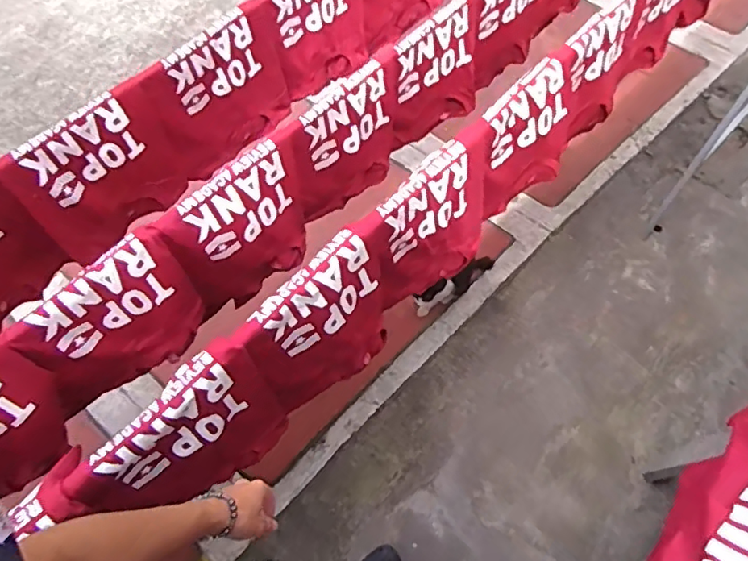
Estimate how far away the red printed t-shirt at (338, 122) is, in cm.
131.1
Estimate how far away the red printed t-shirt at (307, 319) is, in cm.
108.7
